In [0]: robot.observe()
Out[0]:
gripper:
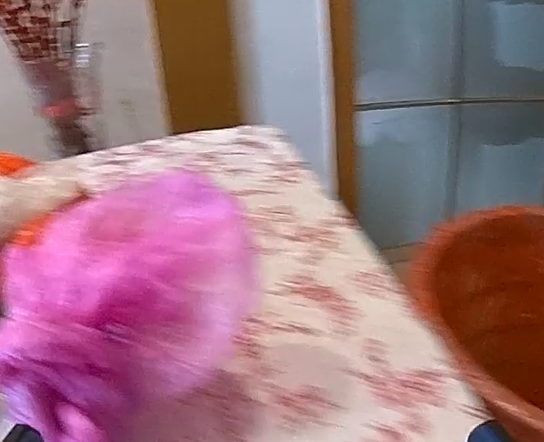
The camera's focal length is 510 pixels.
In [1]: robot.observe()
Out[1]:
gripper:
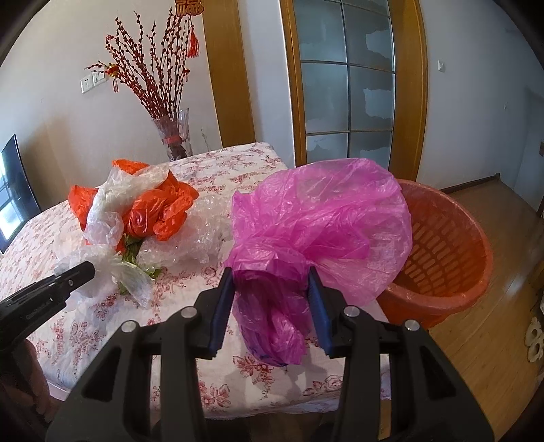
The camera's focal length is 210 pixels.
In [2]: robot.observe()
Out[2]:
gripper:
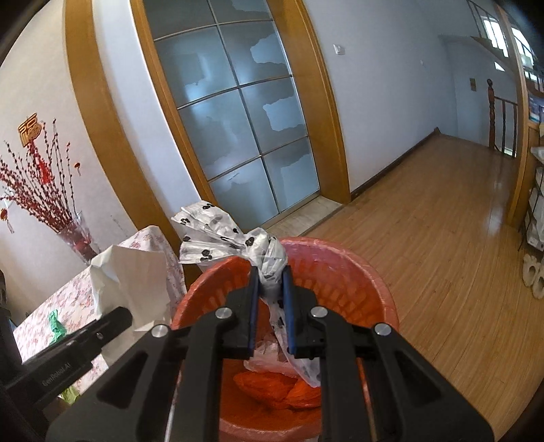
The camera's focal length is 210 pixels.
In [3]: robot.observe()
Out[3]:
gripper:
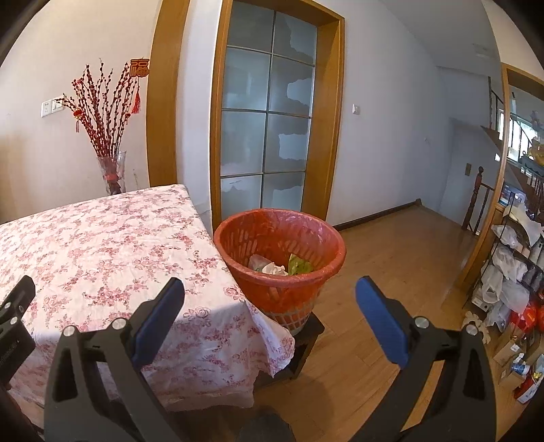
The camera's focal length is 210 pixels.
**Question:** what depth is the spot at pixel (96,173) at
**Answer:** Depth: 81.3 centimeters.

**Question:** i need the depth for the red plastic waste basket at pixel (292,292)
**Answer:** About 34.1 centimeters from the camera.

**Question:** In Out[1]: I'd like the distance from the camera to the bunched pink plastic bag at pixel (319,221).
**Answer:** 12.9 centimeters from the camera.

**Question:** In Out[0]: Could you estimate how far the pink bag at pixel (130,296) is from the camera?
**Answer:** I'd estimate 21.7 centimeters.

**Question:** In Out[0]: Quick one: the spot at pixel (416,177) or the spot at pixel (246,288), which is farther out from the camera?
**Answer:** The more distant is the spot at pixel (416,177).

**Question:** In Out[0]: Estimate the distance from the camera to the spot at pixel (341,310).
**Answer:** 31.1 centimeters, roughly.

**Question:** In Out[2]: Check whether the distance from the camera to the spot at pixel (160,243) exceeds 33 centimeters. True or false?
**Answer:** True.

